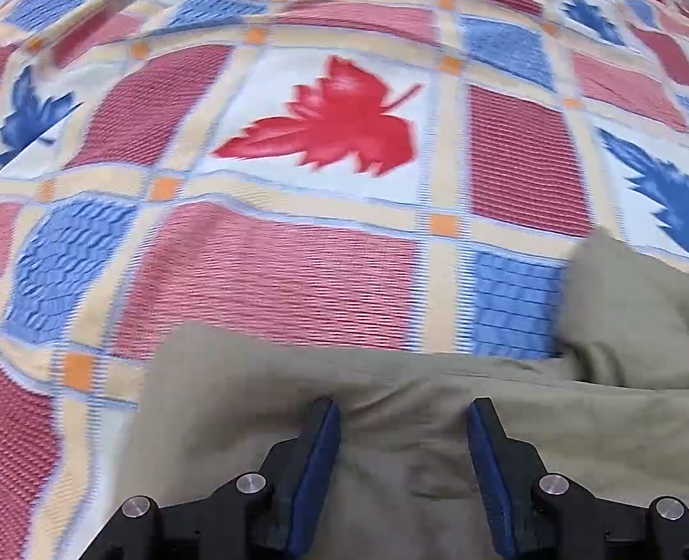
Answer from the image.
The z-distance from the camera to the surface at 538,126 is 0.281 metres.
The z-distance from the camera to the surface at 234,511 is 0.065 metres.
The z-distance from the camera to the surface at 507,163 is 0.261 metres.
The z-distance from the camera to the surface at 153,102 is 0.265 metres.
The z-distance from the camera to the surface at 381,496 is 0.107 metres.
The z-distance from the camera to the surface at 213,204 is 0.217 metres.
